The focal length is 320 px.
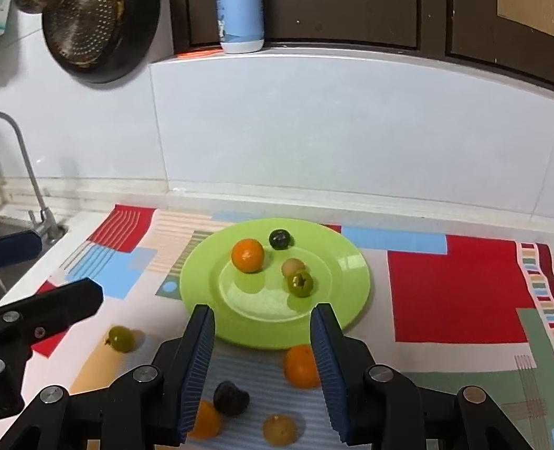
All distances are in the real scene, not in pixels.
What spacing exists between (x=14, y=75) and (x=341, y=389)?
2.314 ft

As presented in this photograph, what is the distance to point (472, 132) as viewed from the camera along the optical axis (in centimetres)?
35.9

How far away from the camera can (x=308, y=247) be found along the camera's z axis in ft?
1.387

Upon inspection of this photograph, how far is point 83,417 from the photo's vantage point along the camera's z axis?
0.058 meters

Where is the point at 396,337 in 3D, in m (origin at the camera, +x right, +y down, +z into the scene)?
(0.126, 0.117, 0.308)

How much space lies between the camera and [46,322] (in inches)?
3.83

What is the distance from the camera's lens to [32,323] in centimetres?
9.1

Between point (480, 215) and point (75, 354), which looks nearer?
point (75, 354)

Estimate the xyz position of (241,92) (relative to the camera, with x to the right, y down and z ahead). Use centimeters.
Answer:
(-4.5, -17.2, 39.4)

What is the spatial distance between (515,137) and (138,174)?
0.579 meters

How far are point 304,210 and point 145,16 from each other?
346 mm

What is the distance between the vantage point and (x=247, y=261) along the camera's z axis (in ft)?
1.230

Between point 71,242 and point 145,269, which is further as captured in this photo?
point 71,242

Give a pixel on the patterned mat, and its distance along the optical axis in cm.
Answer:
(457, 301), 34.1 cm

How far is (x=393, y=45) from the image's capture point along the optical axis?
0.381 m

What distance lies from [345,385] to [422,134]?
0.383 meters

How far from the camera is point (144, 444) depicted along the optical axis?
0.051 metres

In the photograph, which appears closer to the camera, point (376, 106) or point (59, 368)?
point (59, 368)
